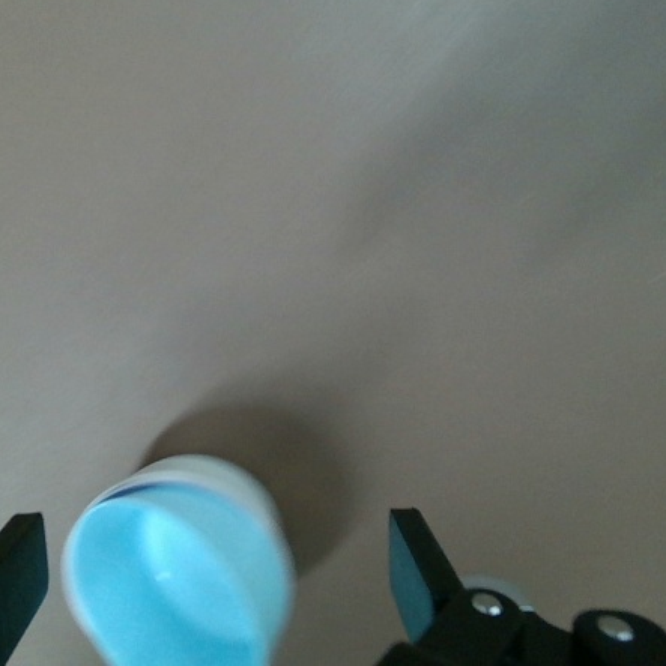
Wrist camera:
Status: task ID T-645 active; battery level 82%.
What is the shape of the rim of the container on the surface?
The rim of the container is round.
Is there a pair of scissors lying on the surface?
No, there is no pair of scissors on the surface.
From the fingertips, how far forward (along the gripper axis) is the spot at (170, 593)? Tell me briefly.
13.3 cm or so.
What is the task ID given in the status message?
The task ID is T-645.
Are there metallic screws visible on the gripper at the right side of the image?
Yes, there are.
